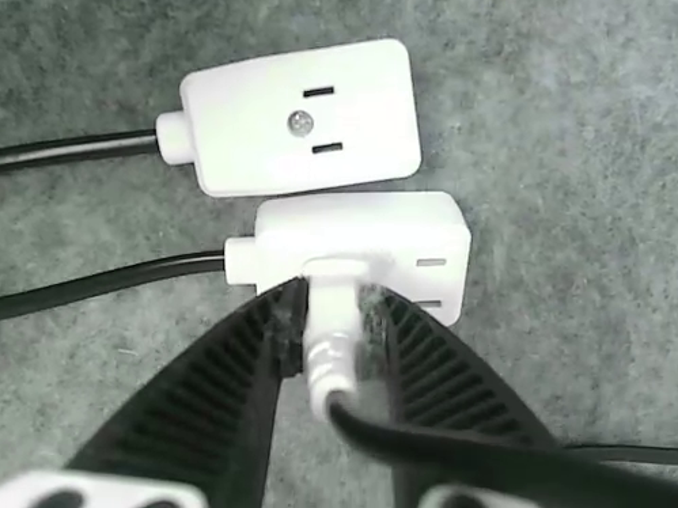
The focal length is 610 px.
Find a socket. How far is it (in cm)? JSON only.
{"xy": [415, 245], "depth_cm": 13.8}
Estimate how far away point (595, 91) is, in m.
0.147
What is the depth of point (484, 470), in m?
0.067
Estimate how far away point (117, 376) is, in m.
0.147
